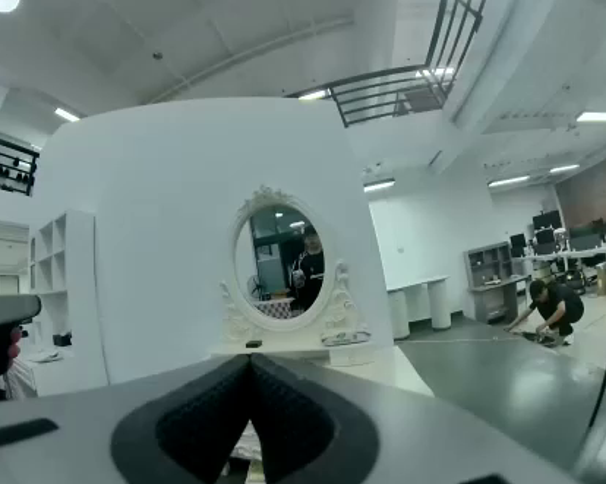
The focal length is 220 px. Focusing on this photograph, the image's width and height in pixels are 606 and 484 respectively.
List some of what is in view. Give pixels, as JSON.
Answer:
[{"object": "mirror", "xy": [286, 265]}]

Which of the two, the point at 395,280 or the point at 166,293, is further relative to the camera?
the point at 395,280

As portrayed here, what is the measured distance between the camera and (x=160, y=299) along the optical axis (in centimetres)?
113.5

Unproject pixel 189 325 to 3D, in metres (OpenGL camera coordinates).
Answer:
(-0.627, -0.480, -1.086)

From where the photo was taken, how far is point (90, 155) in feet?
4.832

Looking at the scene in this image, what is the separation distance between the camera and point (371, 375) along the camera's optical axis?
27.61 inches

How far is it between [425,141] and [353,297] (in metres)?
2.921

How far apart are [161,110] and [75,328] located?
5.924 ft

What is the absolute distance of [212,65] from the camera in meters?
3.697

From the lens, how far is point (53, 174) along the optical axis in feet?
5.237

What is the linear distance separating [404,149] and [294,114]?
100.60 inches

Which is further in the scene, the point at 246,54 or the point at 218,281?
the point at 246,54

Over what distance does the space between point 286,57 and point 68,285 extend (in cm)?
533.7

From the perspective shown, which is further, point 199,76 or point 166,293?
point 199,76

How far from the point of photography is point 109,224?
129.7 centimetres

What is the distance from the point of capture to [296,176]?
3.567 ft

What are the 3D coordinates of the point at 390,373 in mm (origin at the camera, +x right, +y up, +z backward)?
(309, -433, -679)

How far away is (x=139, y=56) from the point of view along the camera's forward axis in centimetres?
282.4
